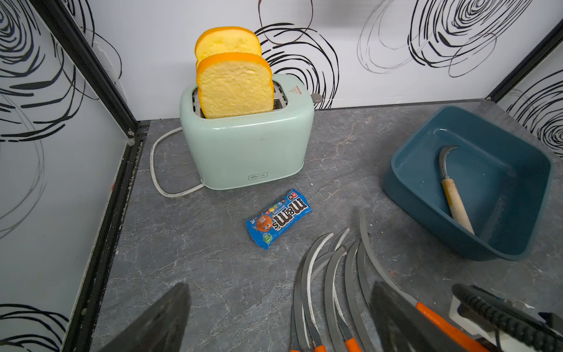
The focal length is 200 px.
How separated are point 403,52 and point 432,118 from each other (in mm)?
196

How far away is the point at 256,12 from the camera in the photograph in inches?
16.58

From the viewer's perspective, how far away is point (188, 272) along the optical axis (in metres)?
0.328

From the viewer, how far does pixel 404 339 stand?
0.232 feet

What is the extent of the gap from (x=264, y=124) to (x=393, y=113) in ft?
1.607

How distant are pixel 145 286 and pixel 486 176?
759mm

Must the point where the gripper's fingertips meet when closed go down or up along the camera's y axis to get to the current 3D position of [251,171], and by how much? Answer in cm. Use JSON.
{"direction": "up", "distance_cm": 6.1}

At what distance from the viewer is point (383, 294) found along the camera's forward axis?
3.26 inches

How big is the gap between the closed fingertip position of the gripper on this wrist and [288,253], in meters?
0.272

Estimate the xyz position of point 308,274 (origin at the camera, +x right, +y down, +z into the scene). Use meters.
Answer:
(0.049, 0.154, 0.333)

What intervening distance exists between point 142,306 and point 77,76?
0.430 meters

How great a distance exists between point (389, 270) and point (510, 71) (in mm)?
789

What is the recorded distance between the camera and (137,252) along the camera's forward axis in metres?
0.338

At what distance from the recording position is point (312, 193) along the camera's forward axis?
42.8 centimetres

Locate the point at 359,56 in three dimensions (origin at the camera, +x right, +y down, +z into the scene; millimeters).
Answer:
(215, -305, 530)

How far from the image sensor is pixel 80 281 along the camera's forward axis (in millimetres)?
346

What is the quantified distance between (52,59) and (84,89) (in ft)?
0.215

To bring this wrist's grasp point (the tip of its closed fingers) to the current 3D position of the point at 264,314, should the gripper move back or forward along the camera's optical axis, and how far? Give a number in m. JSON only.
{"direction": "forward", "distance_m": 0.208}

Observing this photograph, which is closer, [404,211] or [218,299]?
[218,299]

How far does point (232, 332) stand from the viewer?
0.946ft

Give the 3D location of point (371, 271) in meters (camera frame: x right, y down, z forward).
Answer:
(0.164, 0.156, 0.350)

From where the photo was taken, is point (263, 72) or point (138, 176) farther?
point (138, 176)

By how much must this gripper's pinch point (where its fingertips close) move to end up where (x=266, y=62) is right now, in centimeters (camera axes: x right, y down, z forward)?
(-1.8, -19.2, 16.3)

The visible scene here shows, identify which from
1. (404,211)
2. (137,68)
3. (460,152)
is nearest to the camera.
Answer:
(404,211)

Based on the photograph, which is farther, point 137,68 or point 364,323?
point 137,68

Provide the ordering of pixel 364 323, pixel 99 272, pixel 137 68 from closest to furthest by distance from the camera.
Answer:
pixel 364 323, pixel 99 272, pixel 137 68

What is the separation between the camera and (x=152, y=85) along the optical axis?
0.486 m
